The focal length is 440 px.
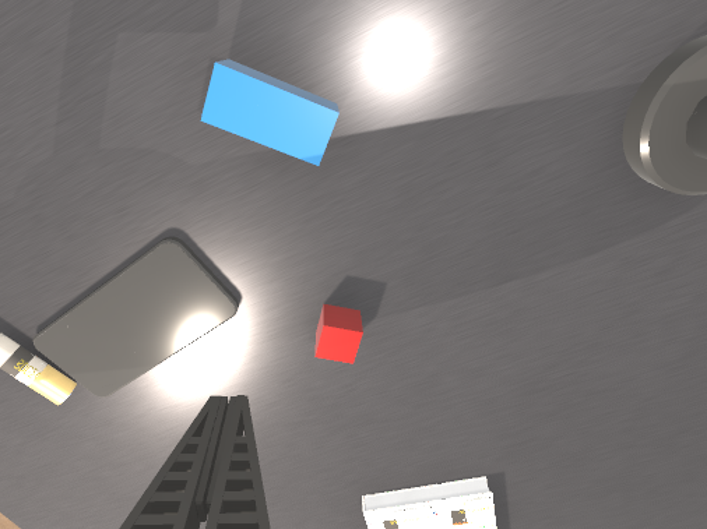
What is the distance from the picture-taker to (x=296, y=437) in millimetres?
396

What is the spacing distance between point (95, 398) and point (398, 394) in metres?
0.26

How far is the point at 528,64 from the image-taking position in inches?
10.59

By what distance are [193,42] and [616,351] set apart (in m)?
0.38

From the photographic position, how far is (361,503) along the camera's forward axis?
0.44 metres

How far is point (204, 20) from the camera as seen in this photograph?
0.24 meters

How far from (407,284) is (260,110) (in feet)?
0.53

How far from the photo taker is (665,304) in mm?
352

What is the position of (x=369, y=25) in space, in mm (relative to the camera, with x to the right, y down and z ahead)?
(8, -134, 253)

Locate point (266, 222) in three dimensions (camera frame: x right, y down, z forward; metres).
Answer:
(-0.061, -0.029, 0.301)

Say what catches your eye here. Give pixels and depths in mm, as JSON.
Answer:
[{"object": "block", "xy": [268, 110], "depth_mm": 234}, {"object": "phone", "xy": [137, 318], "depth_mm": 320}, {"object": "battery", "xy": [28, 369], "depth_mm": 324}, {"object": "cube", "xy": [338, 334], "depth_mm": 312}]

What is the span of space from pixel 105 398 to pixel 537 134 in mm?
389

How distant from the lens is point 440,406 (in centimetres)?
38.8

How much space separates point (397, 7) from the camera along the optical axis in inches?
9.86

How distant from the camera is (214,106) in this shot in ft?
0.76
